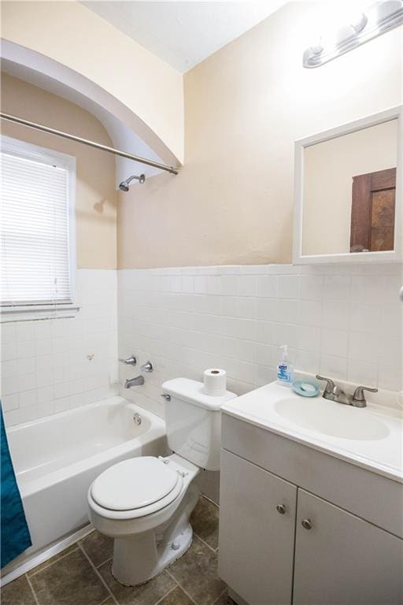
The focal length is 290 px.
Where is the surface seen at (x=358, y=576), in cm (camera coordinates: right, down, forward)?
(42, 73, 79)

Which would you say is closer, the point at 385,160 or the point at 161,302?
the point at 385,160

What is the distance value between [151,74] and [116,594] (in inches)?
102

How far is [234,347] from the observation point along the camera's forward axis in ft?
5.20

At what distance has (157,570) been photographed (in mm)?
1341

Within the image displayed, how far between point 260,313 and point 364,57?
43.2 inches

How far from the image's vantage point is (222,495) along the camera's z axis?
3.75 ft

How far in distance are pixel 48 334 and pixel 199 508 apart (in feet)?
4.90

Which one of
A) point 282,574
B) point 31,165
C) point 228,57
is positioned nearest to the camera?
point 282,574

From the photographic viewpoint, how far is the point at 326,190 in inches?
46.7

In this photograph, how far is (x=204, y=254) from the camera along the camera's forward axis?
1.74 m

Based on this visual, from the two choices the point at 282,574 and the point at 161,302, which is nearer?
the point at 282,574

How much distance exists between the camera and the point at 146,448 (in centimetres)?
177

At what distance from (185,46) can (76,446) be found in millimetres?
2643

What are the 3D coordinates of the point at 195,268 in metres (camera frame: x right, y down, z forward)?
(-0.04, -0.21, 1.78)

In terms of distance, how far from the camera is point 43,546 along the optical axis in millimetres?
1447

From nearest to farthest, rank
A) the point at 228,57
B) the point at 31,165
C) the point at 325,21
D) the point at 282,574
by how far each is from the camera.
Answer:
the point at 282,574 → the point at 325,21 → the point at 228,57 → the point at 31,165

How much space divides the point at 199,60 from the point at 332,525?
2255 millimetres

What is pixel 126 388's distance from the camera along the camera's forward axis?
2264 millimetres

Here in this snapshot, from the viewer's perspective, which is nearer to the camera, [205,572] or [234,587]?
[234,587]

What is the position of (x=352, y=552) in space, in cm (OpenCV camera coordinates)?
(41, 68, 79)

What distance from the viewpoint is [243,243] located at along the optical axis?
5.05 feet

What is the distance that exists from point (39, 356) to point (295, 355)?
1703 millimetres
